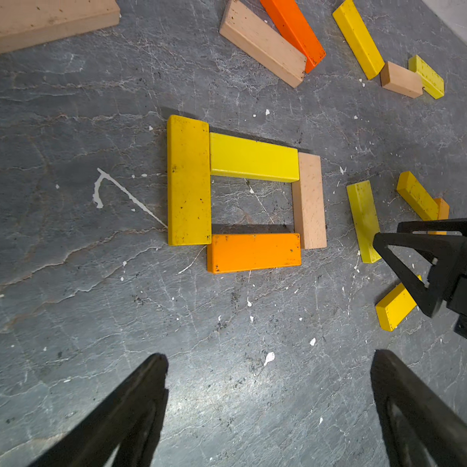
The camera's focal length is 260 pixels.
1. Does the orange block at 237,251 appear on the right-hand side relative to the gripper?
no
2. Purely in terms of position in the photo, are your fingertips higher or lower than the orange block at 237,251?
lower
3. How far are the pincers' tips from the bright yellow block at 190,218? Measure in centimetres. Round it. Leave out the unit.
12
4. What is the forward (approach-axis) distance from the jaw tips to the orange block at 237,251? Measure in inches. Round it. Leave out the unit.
4
